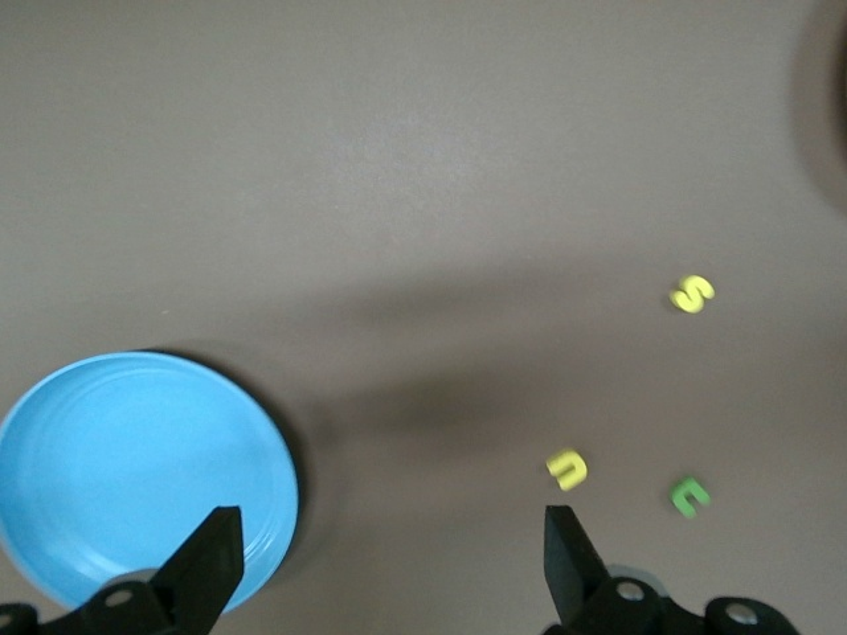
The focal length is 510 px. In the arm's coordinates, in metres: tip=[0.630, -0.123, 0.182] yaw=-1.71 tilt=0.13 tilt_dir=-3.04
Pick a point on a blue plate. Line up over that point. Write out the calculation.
Blue plate: at (133, 463)
Going straight down, the gripper lands at: (403, 355)
Offset right in the picture ≈ -0.189 m
Offset up in the picture ≈ -0.070 m
Picture right, in the arm's axes = (cos(yaw), sin(yaw)) = (cos(-1.71), sin(-1.71)) = (-0.139, -0.990)
Picture up, in the arm's axes = (-sin(yaw), cos(yaw)) = (0.990, -0.139)
Move = offset right · picture right + offset up · picture up = -0.189 · (-0.139, -0.990) + (-0.070) · (0.990, -0.139) = (-0.043, 0.197) m
Goal = tip + move = (0.630, -0.123) + (-0.043, 0.197) = (0.587, 0.074) m
Distance to move = √((-0.043)² + 0.197²) = 0.202 m
Lined up already (within 0.02 m)? 0.202 ≥ 0.02, so no
